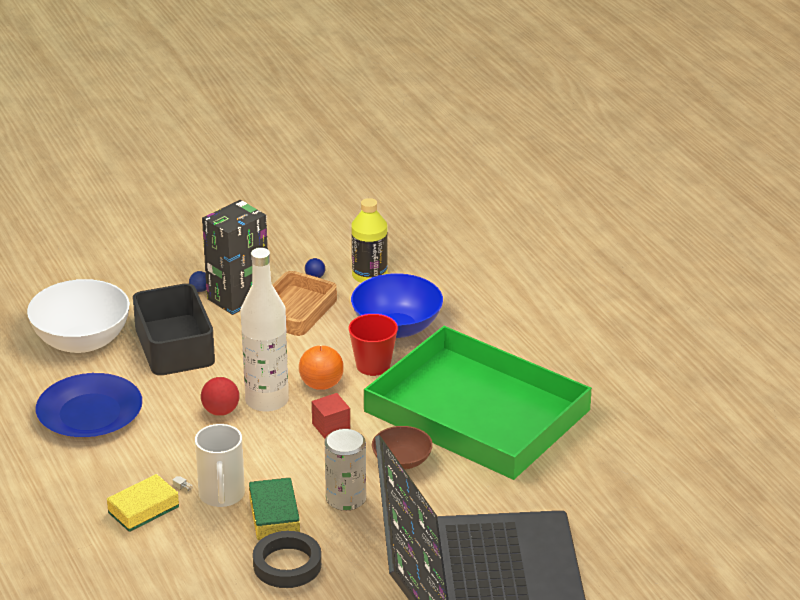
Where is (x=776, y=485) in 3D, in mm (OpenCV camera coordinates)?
(619, 305, 3324)

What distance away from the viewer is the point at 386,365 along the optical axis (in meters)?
3.57

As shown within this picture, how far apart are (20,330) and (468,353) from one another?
818 millimetres

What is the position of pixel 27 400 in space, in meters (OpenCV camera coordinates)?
(-0.647, 0.174, 3.512)

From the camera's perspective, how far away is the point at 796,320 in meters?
3.72

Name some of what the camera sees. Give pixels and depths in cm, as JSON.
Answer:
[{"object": "mug", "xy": [220, 465], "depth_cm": 321.2}, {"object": "box", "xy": [231, 252], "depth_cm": 365.3}]

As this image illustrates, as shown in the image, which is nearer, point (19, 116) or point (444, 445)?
point (444, 445)

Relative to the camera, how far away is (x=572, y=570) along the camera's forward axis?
10.284 feet

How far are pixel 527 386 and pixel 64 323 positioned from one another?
2.805 feet

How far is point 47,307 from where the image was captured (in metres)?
3.68

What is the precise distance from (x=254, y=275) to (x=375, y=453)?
0.36 metres

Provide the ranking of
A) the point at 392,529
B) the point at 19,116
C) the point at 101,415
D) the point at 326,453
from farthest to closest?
1. the point at 19,116
2. the point at 101,415
3. the point at 326,453
4. the point at 392,529

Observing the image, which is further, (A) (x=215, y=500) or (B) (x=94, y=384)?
(B) (x=94, y=384)

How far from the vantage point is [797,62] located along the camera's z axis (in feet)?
14.94

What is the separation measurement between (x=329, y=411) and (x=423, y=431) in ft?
0.53

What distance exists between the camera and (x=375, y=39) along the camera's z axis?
15.240ft

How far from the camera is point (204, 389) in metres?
3.45

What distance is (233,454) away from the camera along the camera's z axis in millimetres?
3229
